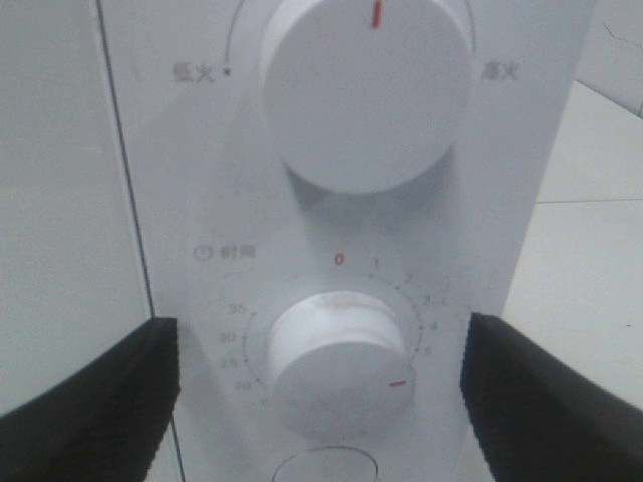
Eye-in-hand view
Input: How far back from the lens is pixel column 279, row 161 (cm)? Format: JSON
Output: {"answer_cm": 10.9}
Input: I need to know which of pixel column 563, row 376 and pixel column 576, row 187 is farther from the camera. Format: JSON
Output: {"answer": "pixel column 576, row 187"}
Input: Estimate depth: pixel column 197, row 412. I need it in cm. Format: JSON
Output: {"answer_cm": 14.9}
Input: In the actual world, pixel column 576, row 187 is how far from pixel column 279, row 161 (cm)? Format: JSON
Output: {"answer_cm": 43.4}
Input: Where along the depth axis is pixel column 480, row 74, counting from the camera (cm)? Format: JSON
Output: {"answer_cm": 10.4}
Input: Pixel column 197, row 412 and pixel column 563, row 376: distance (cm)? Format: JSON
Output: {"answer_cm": 10.4}
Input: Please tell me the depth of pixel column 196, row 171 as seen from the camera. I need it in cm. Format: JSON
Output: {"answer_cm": 10.9}
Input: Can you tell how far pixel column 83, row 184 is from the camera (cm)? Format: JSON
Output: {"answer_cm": 11.2}
